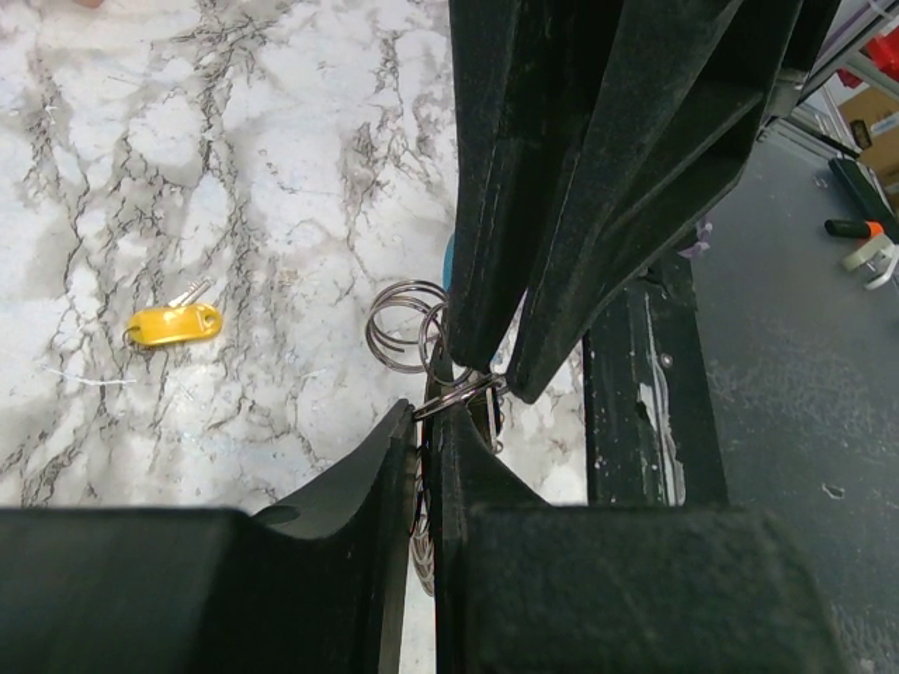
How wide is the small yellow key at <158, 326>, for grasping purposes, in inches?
0.8 inches
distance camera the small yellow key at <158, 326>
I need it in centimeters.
30.2 centimeters
